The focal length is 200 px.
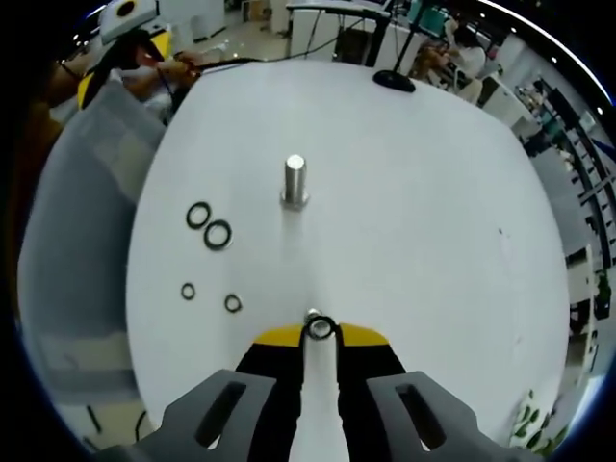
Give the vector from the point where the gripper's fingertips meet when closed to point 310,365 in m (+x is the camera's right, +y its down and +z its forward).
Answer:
(-0.008, 0.063, 0.042)

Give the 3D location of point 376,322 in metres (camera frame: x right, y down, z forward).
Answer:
(0.063, 0.089, 0.189)

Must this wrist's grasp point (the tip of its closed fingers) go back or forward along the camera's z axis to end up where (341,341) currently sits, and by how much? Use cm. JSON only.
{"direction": "back", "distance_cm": 4.2}

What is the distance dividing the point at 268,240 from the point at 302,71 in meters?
0.388

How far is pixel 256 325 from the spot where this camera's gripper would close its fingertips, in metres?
0.082

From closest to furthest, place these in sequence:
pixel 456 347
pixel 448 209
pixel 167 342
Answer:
1. pixel 167 342
2. pixel 456 347
3. pixel 448 209

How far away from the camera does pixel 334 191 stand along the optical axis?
0.774 feet

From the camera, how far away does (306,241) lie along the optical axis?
8.30 inches

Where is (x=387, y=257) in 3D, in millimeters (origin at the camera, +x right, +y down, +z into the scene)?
(80, 24, 215)

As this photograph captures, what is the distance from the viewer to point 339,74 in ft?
1.154

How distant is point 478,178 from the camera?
0.293 meters

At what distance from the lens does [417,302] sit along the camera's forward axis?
0.200m

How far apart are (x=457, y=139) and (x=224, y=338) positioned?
1.731 feet

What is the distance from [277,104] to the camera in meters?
0.287

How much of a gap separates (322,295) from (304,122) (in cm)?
24.3

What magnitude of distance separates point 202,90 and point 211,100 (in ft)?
0.208

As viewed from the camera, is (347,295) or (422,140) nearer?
(347,295)

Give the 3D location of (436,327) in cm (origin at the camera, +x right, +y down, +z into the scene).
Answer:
(14.3, 10.8, 19.2)

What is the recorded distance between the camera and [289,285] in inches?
7.62

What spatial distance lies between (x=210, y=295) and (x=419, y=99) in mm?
551

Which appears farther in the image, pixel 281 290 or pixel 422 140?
pixel 422 140

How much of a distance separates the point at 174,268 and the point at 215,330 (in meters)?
0.081

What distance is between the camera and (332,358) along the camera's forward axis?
0.173 m

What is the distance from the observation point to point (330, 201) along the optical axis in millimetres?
230

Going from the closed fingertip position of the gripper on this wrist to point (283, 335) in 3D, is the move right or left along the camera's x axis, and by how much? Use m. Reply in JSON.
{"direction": "left", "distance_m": 0.019}

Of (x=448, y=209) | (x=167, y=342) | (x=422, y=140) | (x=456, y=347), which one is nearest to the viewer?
(x=167, y=342)
